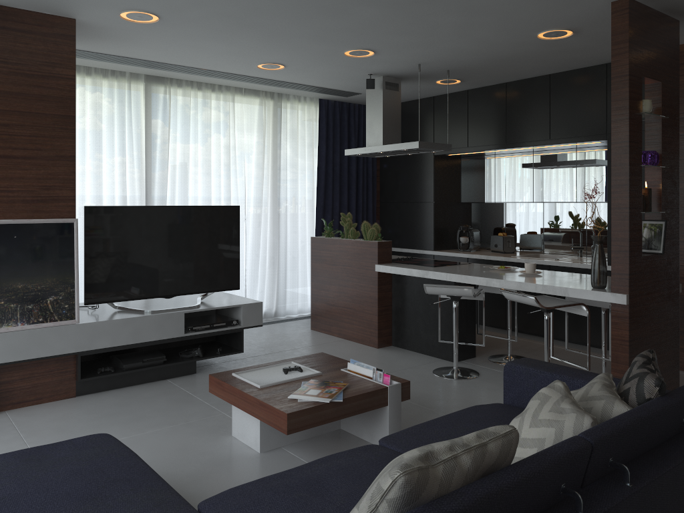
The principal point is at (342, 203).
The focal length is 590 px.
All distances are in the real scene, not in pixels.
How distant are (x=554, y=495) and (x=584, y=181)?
186 inches

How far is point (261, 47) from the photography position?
4.71 metres

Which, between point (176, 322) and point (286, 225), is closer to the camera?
point (176, 322)

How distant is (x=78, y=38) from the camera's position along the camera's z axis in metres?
4.45

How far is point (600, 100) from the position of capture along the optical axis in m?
5.27

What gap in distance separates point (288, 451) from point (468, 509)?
1.91 meters

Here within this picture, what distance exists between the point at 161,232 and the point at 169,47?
148 cm

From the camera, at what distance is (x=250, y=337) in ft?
18.9

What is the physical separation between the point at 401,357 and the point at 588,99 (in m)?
2.87

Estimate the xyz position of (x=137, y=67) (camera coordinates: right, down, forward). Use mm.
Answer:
(-1861, -1247, 5380)

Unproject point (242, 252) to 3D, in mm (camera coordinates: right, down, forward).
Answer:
(-1089, 527, 6434)

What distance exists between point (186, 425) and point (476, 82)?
4302mm

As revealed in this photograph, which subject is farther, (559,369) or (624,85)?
(624,85)

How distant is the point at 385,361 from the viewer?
16.1 ft

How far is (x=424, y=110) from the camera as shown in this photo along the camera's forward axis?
22.8ft

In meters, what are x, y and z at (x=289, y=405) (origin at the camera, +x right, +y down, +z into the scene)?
(-0.25, 0.96, 2.83)

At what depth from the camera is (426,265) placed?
518 cm

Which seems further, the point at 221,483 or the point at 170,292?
the point at 170,292

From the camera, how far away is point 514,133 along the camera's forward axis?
5.97 metres

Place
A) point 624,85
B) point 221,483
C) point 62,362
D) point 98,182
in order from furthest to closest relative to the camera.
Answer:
point 98,182 → point 62,362 → point 624,85 → point 221,483

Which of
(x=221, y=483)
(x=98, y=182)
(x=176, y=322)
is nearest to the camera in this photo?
(x=221, y=483)

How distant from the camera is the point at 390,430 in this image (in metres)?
3.11

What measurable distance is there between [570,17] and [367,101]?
2.37 m
